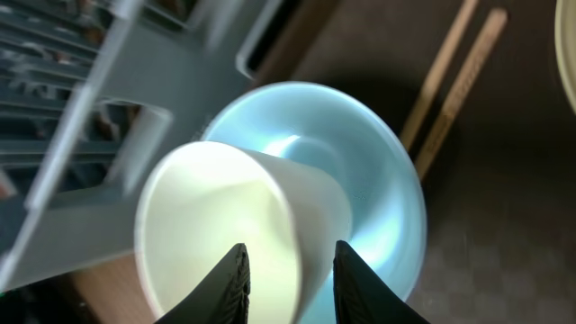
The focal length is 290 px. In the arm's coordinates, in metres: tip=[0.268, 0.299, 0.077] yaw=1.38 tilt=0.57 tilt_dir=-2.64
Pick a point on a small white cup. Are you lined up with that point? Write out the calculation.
Small white cup: pixel (207, 235)
Spot straight below the gripper: (340, 219)
Gap right in the picture ≈ -0.042 m
Gap up in the picture ≈ 0.003 m
Picture right, in the arm's axes = (cos(yaw), sin(yaw)) = (cos(1.38), sin(1.38)) = (0.190, 0.982)
Picture up, in the arm's axes = (-sin(yaw), cos(yaw)) = (-0.982, 0.190)
Move = gap right × picture right + gap up × picture up = -0.042 × (0.190, 0.982) + 0.003 × (-0.982, 0.190) = (-0.011, -0.041) m
New position = tip + move = (0.268, 0.299) + (-0.011, -0.041) = (0.257, 0.258) m
Length of the move = √((-0.011)² + (-0.041)²) = 0.042 m
Lined up (within 0.02 m)? 0.042 ≥ 0.02, so no
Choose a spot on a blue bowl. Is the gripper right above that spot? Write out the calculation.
Blue bowl: pixel (369, 180)
Spot straight below the gripper: (340, 219)
Gap right in the picture ≈ 0.018 m
Gap up in the picture ≈ 0.025 m
Picture right, in the arm's axes = (cos(yaw), sin(yaw)) = (cos(1.38), sin(1.38)) = (0.190, 0.982)
Picture up, in the arm's axes = (-sin(yaw), cos(yaw)) = (-0.982, 0.190)
Move = gap right × picture right + gap up × picture up = 0.018 × (0.190, 0.982) + 0.025 × (-0.982, 0.190) = (-0.021, 0.022) m
New position = tip + move = (0.268, 0.299) + (-0.021, 0.022) = (0.247, 0.321) m
Length of the move = √((-0.021)² + 0.022²) = 0.030 m
Lined up (within 0.02 m)? 0.030 ≥ 0.02, so no
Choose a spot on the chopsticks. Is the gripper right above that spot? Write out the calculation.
Chopsticks: pixel (464, 78)
Spot straight below the gripper: (340, 219)
Gap right in the picture ≈ 0.063 m
Gap up in the picture ≈ 0.077 m
Picture right, in the arm's axes = (cos(yaw), sin(yaw)) = (cos(1.38), sin(1.38)) = (0.190, 0.982)
Picture up, in the arm's axes = (-sin(yaw), cos(yaw)) = (-0.982, 0.190)
Move = gap right × picture right + gap up × picture up = 0.063 × (0.190, 0.982) + 0.077 × (-0.982, 0.190) = (-0.064, 0.076) m
New position = tip + move = (0.268, 0.299) + (-0.064, 0.076) = (0.204, 0.375) m
Length of the move = √((-0.064)² + 0.076²) = 0.099 m
Lined up (within 0.02 m)? 0.099 ≥ 0.02, so no
